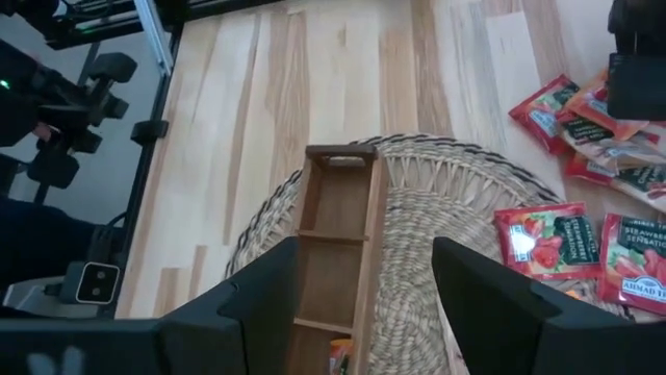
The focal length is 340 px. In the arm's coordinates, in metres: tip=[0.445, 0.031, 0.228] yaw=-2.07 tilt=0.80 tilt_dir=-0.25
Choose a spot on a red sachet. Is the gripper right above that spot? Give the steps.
Red sachet: pixel (533, 114)
Going straight down, the gripper lands at: (405, 304)
Offset right in the image ~ 0.145 m
Offset up in the image ~ 0.185 m
Image right, in the arm's axes = (cos(yaw), sin(yaw)) = (cos(-2.07), sin(-2.07)) = (-0.479, -0.878)
Image up, in the arm's axes = (-sin(yaw), cos(yaw)) = (0.878, -0.479)
Move = offset right * image right + offset up * image up = 0.145 * (-0.479, -0.878) + 0.185 * (0.878, -0.479) = (0.093, -0.216) m
Target = tip + move = (0.445, 0.031) + (0.093, -0.216) = (0.538, -0.185) m
Distance to move = sqrt(0.093**2 + (-0.216)**2) = 0.235 m
Lined up (within 0.02 m)? 0.235 >= 0.02, so no
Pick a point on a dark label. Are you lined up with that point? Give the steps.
Dark label: pixel (579, 251)
Going straight down, the gripper lands at: (405, 304)
Offset right in the image ~ 0.153 m
Offset up in the image ~ 0.041 m
Image right, in the arm's axes = (cos(yaw), sin(yaw)) = (cos(-2.07), sin(-2.07)) = (-0.479, -0.878)
Image up, in the arm's axes = (-sin(yaw), cos(yaw)) = (0.878, -0.479)
Move = offset right * image right + offset up * image up = 0.153 * (-0.479, -0.878) + 0.041 * (0.878, -0.479) = (-0.037, -0.154) m
Target = tip + move = (0.445, 0.031) + (-0.037, -0.154) = (0.408, -0.123) m
Distance to move = sqrt((-0.037)**2 + (-0.154)**2) = 0.158 m
Lined up (within 0.02 m)? 0.158 >= 0.02, so no
